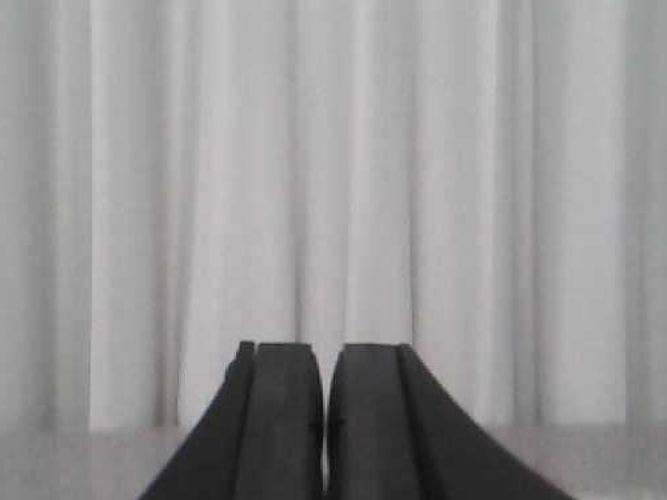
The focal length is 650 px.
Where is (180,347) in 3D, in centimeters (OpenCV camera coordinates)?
(-17.8, 11.3, 76.3)

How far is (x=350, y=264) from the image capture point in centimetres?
72.7

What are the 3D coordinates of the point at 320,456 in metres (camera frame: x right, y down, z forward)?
(-0.002, 0.028, 0.089)

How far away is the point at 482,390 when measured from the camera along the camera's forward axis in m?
0.750

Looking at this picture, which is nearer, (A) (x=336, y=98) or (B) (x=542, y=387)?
(A) (x=336, y=98)

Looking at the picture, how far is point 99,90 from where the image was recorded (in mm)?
720

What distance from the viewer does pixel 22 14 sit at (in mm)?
716

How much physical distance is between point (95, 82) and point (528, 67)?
0.488m

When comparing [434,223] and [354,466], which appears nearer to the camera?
[354,466]

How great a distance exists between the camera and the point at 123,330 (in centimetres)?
73.9

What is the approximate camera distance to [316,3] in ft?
2.390

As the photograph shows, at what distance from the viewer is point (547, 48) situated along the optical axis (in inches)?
29.60

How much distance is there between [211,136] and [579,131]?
417mm

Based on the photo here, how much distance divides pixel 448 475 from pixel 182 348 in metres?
0.710

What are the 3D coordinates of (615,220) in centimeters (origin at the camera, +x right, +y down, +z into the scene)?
(31.9, -3.3, 74.5)

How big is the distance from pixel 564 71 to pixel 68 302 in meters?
0.628

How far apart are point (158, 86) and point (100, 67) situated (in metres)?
0.063

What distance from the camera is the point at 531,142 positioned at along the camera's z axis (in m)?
0.771

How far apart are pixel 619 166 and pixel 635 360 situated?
0.228 metres

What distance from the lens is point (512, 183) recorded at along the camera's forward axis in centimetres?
75.4

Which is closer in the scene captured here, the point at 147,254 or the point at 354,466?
the point at 354,466

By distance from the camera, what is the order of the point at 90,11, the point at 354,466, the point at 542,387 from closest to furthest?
1. the point at 354,466
2. the point at 90,11
3. the point at 542,387

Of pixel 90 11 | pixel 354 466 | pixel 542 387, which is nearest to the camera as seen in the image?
pixel 354 466
